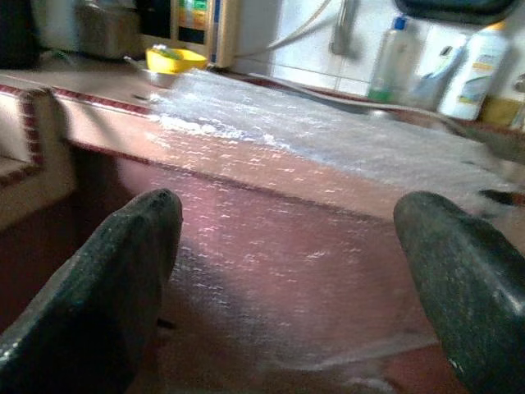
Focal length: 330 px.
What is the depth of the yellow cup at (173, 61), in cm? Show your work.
Real span: about 10.8 cm
Opposite edges: (147, 61), (206, 61)
Span in the image = 206 - 147 = 59 px
Distance = focal length * real span / span in the image = 330 * 10.8 / 59 = 60.4 cm
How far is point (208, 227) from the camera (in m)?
0.49
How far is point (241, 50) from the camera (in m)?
0.93
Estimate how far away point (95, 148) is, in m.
0.51
